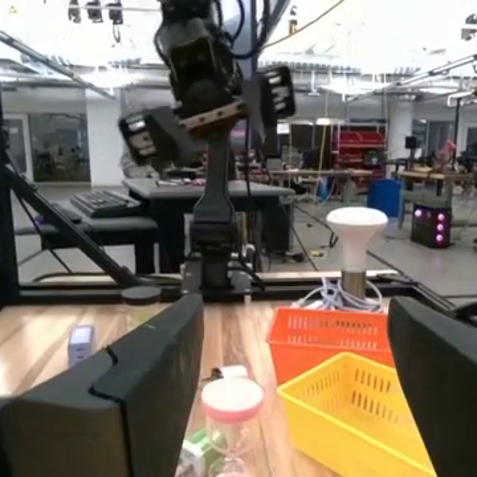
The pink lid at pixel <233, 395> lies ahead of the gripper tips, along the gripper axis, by 15 centimeters.
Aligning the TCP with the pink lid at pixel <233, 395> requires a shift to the left.
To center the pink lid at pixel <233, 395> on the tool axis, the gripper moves 3 centimeters left and 15 centimeters down.
